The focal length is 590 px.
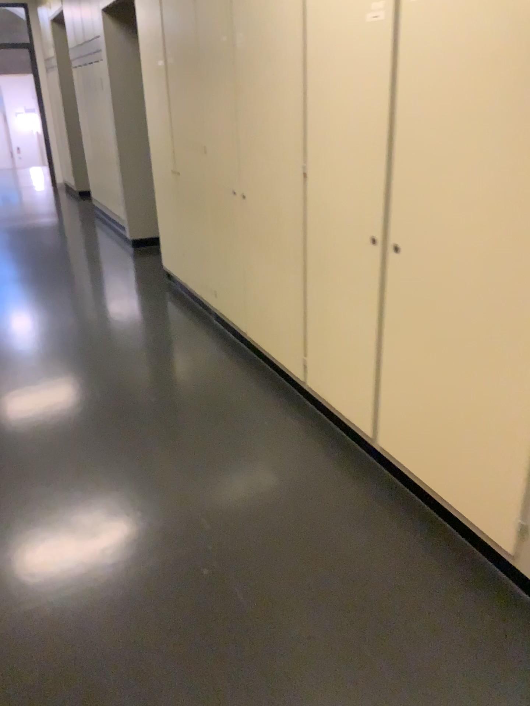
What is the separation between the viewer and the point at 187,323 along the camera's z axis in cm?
404

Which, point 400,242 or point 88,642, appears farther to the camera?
point 400,242

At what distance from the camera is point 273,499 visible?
229cm

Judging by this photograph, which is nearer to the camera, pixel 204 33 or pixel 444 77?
pixel 444 77

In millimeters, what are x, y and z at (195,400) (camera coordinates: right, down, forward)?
(-349, 281, 3041)

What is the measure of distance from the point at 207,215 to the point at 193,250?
0.44 m

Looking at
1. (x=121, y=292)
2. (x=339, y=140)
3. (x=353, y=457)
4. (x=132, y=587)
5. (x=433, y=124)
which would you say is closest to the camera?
(x=433, y=124)

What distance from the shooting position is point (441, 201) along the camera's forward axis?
1759mm

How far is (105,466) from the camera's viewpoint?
253 centimetres

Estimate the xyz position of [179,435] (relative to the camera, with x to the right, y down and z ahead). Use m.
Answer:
(-0.39, 0.42, 2.73)

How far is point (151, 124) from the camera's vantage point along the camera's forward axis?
4383 mm

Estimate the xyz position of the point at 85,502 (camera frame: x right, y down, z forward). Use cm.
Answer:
(-70, 61, 231)

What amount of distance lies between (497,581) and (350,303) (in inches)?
43.5

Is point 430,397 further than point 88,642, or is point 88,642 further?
point 430,397

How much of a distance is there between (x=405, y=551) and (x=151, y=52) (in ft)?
12.0

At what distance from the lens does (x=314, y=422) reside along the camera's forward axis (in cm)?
281

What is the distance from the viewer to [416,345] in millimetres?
2004

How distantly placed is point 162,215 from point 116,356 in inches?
60.3

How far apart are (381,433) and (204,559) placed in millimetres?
828

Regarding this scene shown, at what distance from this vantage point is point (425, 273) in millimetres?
1895

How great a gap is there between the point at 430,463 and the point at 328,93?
4.58 ft

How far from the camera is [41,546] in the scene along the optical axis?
209 cm

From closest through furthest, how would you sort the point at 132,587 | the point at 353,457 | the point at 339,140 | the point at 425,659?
1. the point at 425,659
2. the point at 132,587
3. the point at 339,140
4. the point at 353,457
